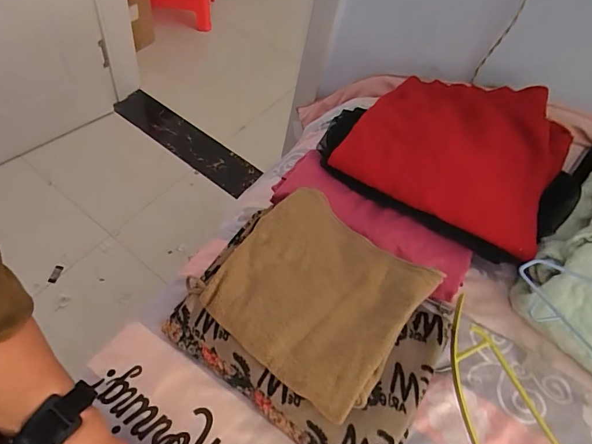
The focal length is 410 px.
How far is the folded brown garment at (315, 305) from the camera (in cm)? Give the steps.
Opposite edges: (191, 281), (367, 399)
Physical size: about 24.3 cm
Apparent size = sqrt((367 - 191)^2 + (399 - 281)^2) = 212 px
Distance = focal length * physical size / apparent size = 410 * 24.3 / 212 = 47.0 cm
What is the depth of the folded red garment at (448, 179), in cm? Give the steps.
Opposite edges: (325, 163), (564, 163)
Physical size: about 36.4 cm
Apparent size = 564 - 325 = 239 px
Distance = focal length * physical size / apparent size = 410 * 36.4 / 239 = 62.4 cm
